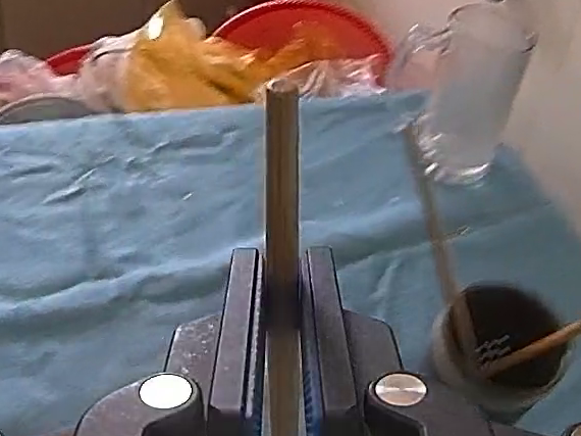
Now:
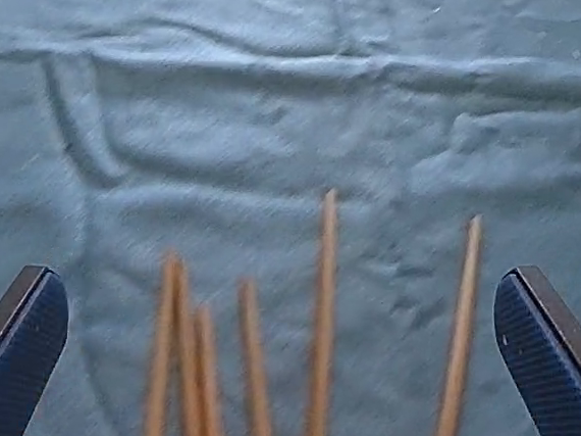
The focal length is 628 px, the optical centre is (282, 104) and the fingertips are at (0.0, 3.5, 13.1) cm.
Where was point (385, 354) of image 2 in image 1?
out of view
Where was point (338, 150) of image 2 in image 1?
[103, 385]
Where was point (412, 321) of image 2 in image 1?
out of view
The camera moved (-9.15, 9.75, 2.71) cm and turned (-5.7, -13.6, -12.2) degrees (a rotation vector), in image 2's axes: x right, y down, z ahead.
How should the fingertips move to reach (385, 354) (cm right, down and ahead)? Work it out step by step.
Same point in image 1: out of view, so can't triangulate
Depth by eye ≈ 28.5 cm
Right of the camera ≈ 5.0 cm
Down from the camera ≈ 12.1 cm
From the fingertips = (right, down, depth) - fingertips = (5.0, 12.1, 28.5) - (0.0, 3.5, 13.1) = (5.0, 8.6, 15.4) cm
Is that point where the fingertips would close? no
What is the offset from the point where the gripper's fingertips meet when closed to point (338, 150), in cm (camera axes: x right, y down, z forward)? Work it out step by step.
Same point in image 1: (103, 385)
Lens distortion: too large to triangulate
Depth by eye ≈ 37.8 cm
Right of the camera = (x - centre x) · depth / focal length = (338 - 282) · 37.8 / 628 = 3.4 cm
Down from the camera = (y - centre y) · depth / focal length = (150 - 104) · 37.8 / 628 = 2.8 cm
From the fingertips = (right, down, depth) - fingertips = (3.4, 2.8, 37.8) - (0.0, 3.5, 13.1) = (3.4, -0.7, 24.7) cm
Is that point where the fingertips would close? no
